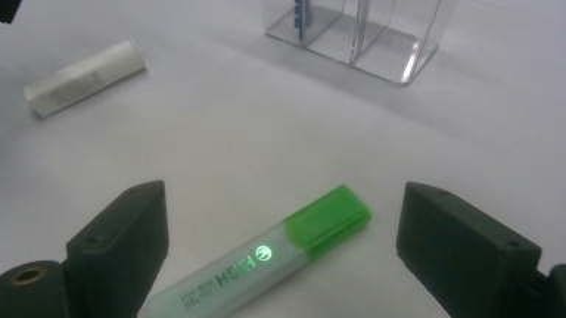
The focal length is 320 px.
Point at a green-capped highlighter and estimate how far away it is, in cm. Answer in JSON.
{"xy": [183, 311], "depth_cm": 13.9}
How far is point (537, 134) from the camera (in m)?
0.19
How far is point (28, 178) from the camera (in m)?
0.21
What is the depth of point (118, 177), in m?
0.20
